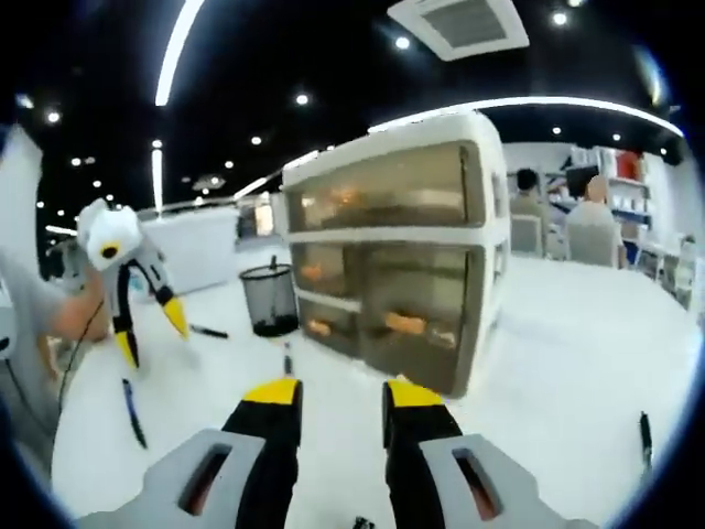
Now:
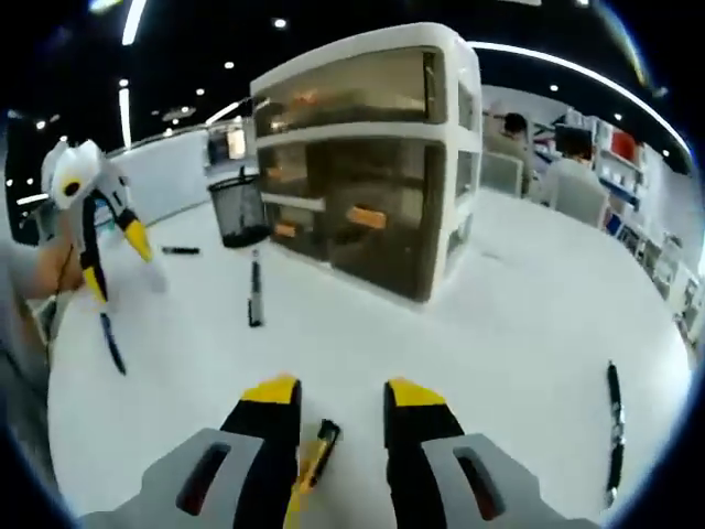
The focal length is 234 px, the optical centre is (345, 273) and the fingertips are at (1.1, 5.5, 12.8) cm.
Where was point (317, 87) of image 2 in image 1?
[353, 184]
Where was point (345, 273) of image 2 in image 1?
[380, 372]
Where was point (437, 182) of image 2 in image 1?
[476, 286]
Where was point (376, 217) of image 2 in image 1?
[414, 323]
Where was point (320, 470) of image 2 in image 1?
out of view
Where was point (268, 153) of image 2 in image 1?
[301, 248]
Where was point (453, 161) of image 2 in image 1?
[490, 260]
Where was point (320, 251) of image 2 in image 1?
[353, 348]
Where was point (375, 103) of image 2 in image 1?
[411, 202]
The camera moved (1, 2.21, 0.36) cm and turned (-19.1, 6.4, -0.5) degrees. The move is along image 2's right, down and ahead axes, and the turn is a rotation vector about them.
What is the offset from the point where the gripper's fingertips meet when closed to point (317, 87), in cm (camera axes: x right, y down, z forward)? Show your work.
Match in image 1: (353, 184)
Lens distortion: too large to triangulate
Estimated depth ≈ 15.1 cm
Right of the camera ≈ -2.4 cm
Down from the camera ≈ -15.7 cm
Offset = (right, down, depth) - fingertips = (-2.4, -15.7, 15.1) - (1.1, 5.5, 12.8) = (-3.5, -21.2, 2.3) cm
Between the fingers? no
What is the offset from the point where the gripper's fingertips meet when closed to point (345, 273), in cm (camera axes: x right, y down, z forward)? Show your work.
Match in image 1: (380, 372)
Lens distortion: too large to triangulate
Estimated depth ≈ 23.7 cm
Right of the camera = (x - centre x) · depth / focal length = (345 - 345) · 23.7 / 234 = 0.0 cm
Down from the camera = (y - centre y) · depth / focal length = (273 - 273) · 23.7 / 234 = 0.0 cm
Offset = (right, down, depth) - fingertips = (0.0, 0.0, 23.7) - (1.1, 5.5, 12.8) = (-1.1, -5.5, 10.9) cm
Between the fingers? no
